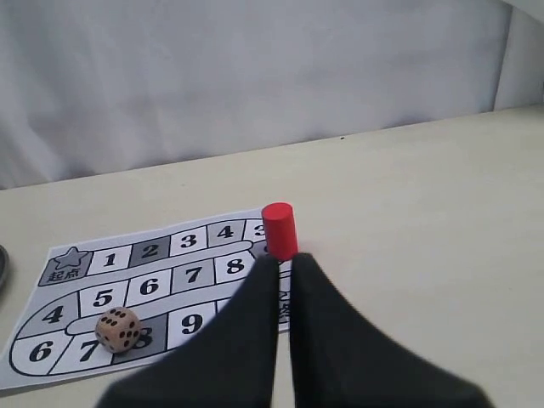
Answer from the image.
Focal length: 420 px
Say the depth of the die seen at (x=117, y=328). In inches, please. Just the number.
14.3
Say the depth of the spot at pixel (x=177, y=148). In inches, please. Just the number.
28.5
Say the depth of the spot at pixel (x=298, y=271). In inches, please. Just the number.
4.1
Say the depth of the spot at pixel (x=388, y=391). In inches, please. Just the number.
2.1
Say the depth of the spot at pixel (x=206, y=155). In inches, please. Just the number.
29.0
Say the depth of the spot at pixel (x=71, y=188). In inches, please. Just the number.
27.6
